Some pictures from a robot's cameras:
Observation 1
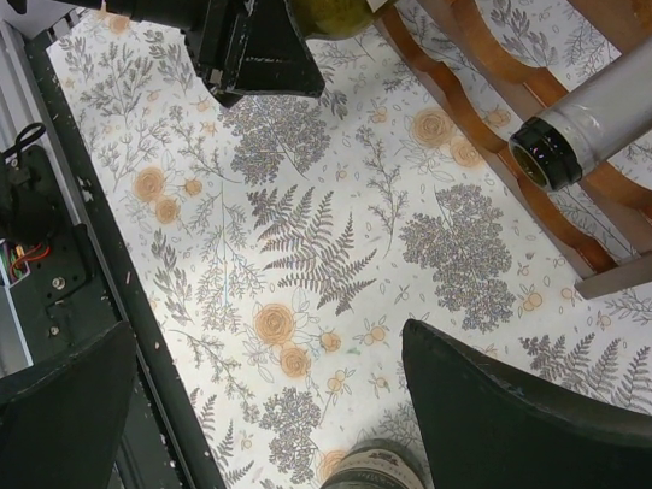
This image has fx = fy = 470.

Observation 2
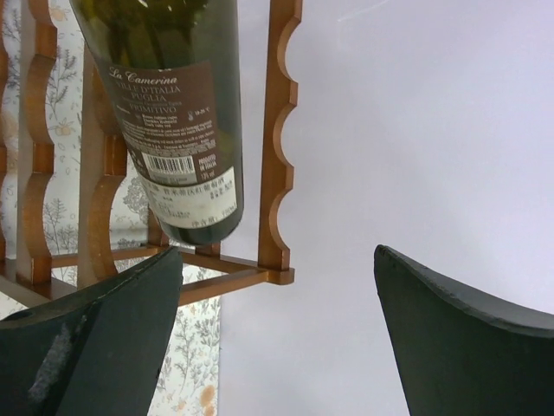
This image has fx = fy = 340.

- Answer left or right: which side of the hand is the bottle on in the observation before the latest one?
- Right
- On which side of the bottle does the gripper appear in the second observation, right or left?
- Right
